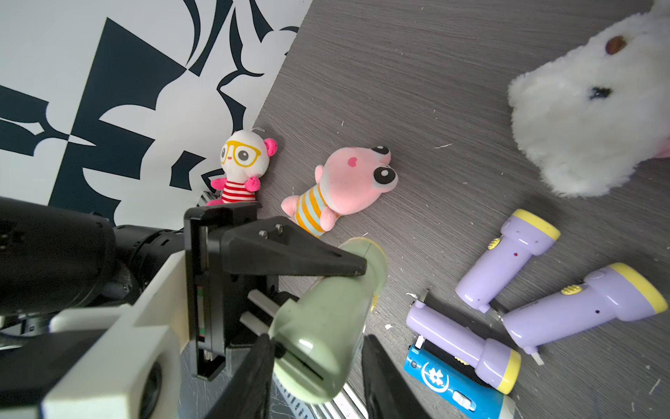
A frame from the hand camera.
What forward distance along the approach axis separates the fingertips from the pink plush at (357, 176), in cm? 25.4 cm
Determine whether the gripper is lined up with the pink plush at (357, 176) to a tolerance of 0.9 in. no
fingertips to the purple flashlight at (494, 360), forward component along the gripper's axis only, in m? 0.102 m
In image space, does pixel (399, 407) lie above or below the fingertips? below
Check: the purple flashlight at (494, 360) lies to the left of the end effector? no
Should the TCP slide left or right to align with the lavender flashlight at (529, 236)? right
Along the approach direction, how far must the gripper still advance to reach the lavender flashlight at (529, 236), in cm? 15.4 cm
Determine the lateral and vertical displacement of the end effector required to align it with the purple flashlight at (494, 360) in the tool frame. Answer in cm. right by 18.9 cm, then down by 16.5 cm
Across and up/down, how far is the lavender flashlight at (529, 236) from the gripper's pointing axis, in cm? right by 22.1 cm, then down by 4.7 cm
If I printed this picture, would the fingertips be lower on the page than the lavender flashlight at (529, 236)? yes
